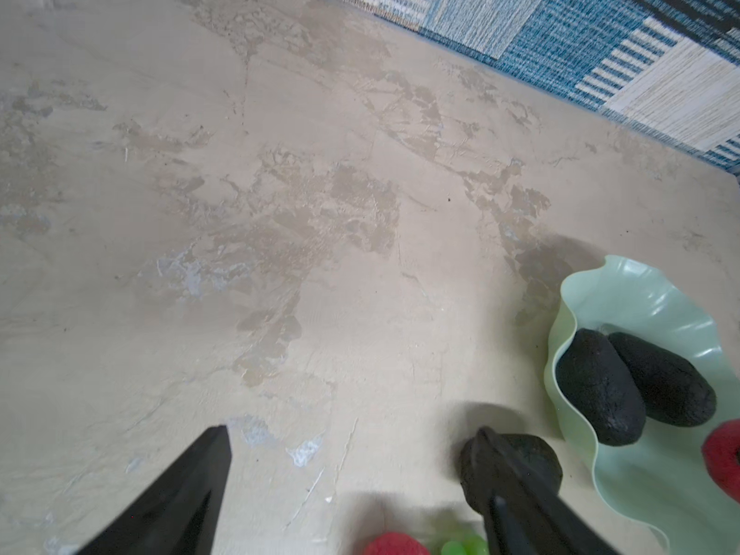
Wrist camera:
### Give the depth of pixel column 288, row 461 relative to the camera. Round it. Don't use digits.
Nine inches

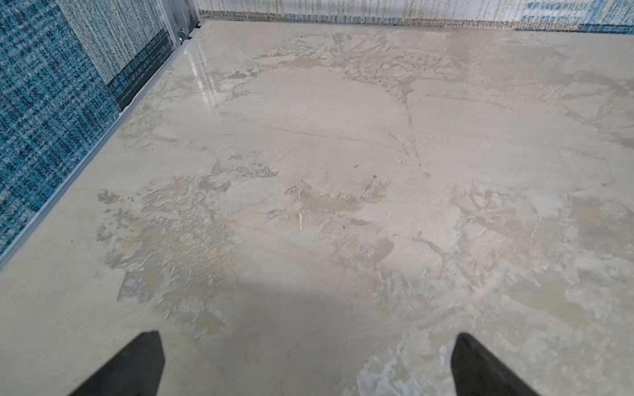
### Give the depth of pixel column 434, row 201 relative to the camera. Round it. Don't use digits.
Eight inches

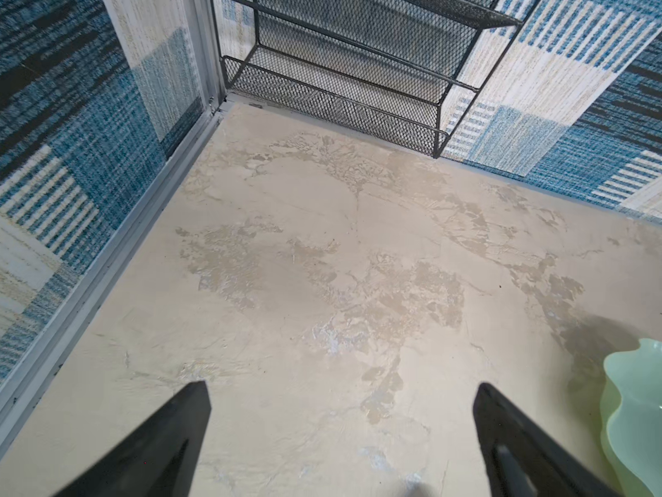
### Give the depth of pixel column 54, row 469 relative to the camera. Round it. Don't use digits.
Ten inches

